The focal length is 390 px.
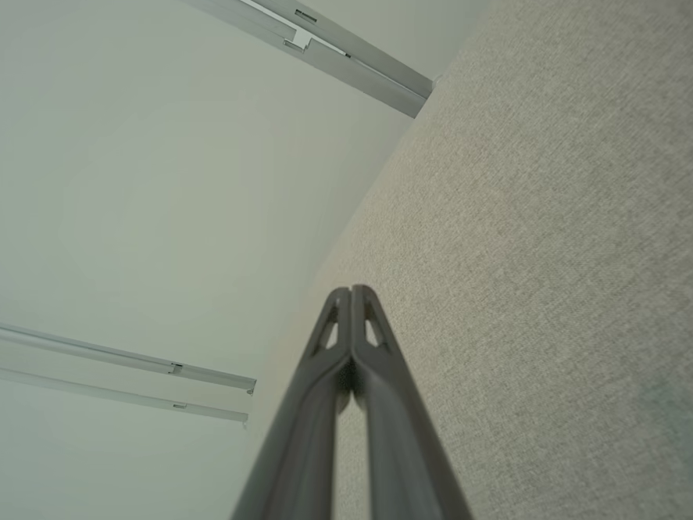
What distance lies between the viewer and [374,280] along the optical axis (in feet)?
1.13

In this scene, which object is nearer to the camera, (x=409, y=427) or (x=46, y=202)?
(x=409, y=427)

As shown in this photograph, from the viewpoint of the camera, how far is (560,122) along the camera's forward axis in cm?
20.2

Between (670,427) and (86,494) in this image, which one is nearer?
(670,427)

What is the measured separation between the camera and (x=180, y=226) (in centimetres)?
87.5

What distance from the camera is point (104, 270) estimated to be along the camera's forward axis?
948 mm

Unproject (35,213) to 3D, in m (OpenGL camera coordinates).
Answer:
(-0.691, 0.103, -0.824)

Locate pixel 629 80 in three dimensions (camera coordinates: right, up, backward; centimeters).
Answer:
(12.7, 8.1, -17.2)

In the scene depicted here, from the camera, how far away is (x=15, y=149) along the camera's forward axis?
72.9 cm

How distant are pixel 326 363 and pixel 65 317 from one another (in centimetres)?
124.5

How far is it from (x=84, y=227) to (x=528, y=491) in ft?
3.24

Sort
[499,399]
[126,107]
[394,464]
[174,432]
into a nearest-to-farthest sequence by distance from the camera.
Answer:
[394,464] < [499,399] < [126,107] < [174,432]

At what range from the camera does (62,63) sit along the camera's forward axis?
63.9 cm

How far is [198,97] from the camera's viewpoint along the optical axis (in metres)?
0.69

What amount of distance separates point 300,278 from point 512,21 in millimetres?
791

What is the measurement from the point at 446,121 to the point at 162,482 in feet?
3.77

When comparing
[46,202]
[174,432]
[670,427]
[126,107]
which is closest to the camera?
[670,427]

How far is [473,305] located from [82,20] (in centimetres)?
75.4

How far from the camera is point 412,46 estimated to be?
25.83 inches

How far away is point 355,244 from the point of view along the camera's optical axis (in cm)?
42.3

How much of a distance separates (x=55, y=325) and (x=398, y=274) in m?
1.16

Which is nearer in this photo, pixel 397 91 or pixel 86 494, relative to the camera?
pixel 397 91

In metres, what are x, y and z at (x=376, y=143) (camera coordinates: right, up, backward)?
(0.060, 0.229, -0.760)
